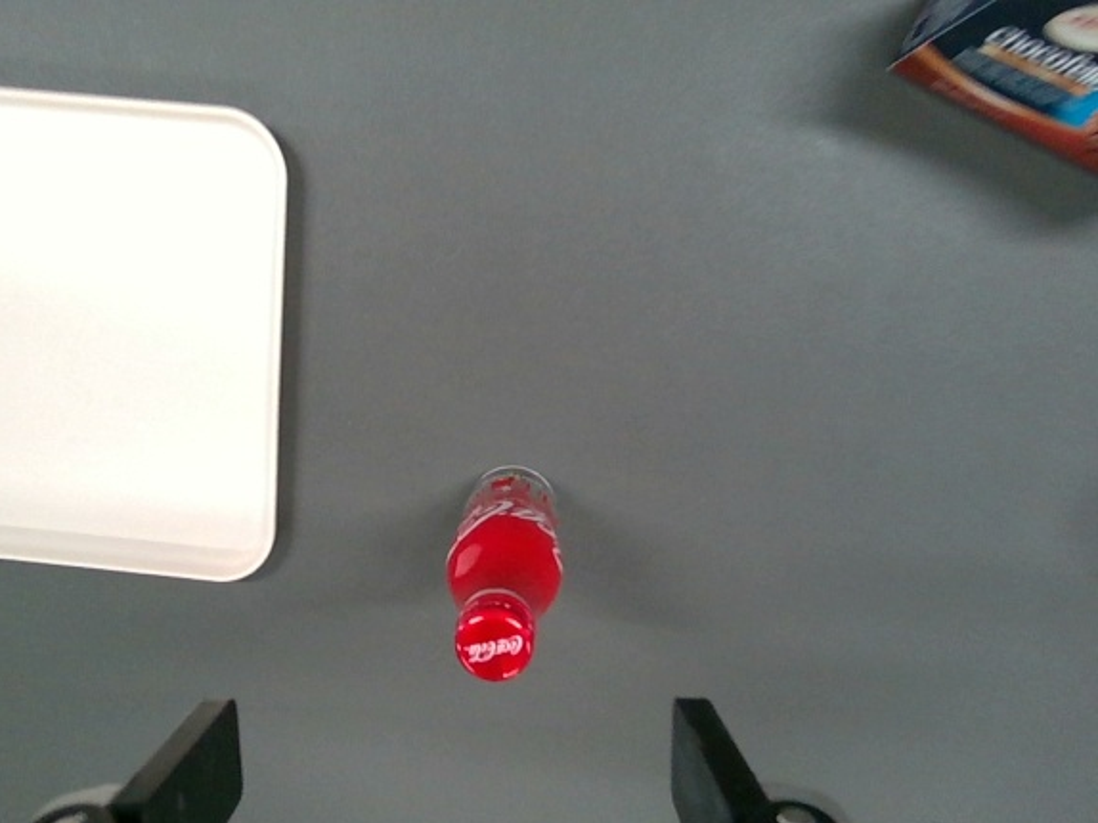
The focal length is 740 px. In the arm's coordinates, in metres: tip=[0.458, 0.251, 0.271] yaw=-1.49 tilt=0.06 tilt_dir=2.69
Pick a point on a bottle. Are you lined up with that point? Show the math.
Bottle: pixel (505, 563)
Spot straight below the gripper: (490, 491)
Gap right in the picture ≈ 0.009 m
Gap up in the picture ≈ -0.016 m
Picture right, in the arm's axes = (cos(yaw), sin(yaw)) = (cos(-1.49), sin(-1.49)) = (0.081, -0.997)
Picture up, in the arm's axes = (-sin(yaw), cos(yaw)) = (0.997, 0.081)
Move = gap right × picture right + gap up × picture up = 0.009 × (0.081, -0.997) + (-0.016) × (0.997, 0.081) = (-0.015, -0.010) m
Goal = tip + move = (0.458, 0.251) + (-0.015, -0.010) = (0.443, 0.241) m
Length of the move = √((-0.015)² + (-0.010)²) = 0.018 m
Lined up (within 0.02 m)? 0.018 < 0.02, so yes
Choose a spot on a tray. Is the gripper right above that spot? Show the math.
Tray: pixel (79, 247)
Spot straight below the gripper: (490, 491)
Gap right in the picture ≈ -0.234 m
Gap up in the picture ≈ 0.128 m
Picture right, in the arm's axes = (cos(yaw), sin(yaw)) = (cos(-1.49), sin(-1.49)) = (0.081, -0.997)
Picture up, in the arm's axes = (-sin(yaw), cos(yaw)) = (0.997, 0.081)
Move = gap right × picture right + gap up × picture up = -0.234 × (0.081, -0.997) + 0.128 × (0.997, 0.081) = (0.109, 0.244) m
Goal = tip + move = (0.458, 0.251) + (0.109, 0.244) = (0.567, 0.495) m
Length of the move = √(0.109² + 0.244²) = 0.267 m
Lined up (within 0.02 m)? 0.267 ≥ 0.02, so no
